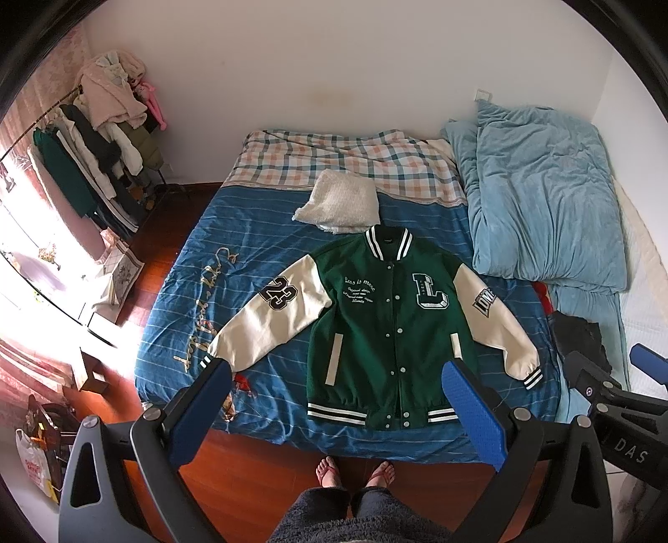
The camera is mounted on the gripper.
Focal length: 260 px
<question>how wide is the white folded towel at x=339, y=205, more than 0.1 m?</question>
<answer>yes</answer>
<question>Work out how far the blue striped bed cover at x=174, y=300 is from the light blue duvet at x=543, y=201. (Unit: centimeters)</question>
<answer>approximately 139.1 cm</answer>
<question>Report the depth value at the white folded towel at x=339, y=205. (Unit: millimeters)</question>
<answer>approximately 870 mm</answer>
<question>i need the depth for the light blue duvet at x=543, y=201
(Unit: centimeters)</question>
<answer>approximately 69.3 cm</answer>
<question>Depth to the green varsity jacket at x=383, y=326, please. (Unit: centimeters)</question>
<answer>approximately 70.7 cm</answer>
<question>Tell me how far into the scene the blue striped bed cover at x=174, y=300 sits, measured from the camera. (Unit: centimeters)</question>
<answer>approximately 75.0 cm</answer>
